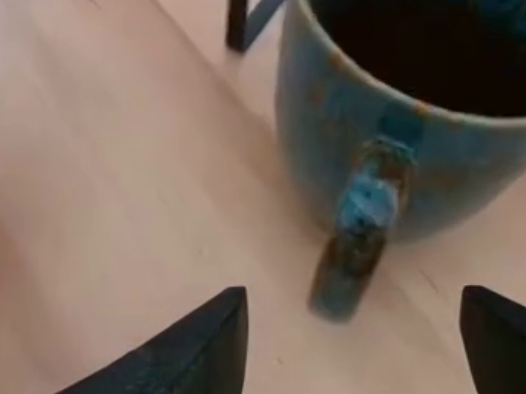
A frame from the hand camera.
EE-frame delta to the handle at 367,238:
2 mm to the right, 9 mm up, 16 mm forward
